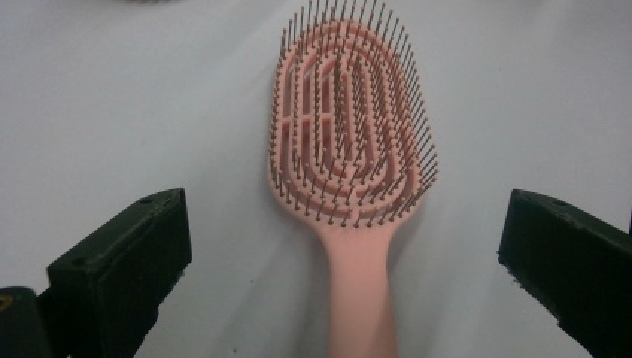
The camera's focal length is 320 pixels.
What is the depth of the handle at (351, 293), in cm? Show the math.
Actual size ≈ 2.0 cm
Edge pixels: (330, 295), (388, 292)
Apparent size = √((388 - 330)² + (295 - 292)²) = 58 px
Distance from the camera = focal length · actual size / apparent size = 320 · 2.0 / 58 = 11.0 cm
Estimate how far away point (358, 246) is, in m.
0.12
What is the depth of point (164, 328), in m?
0.12
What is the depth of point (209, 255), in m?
0.14
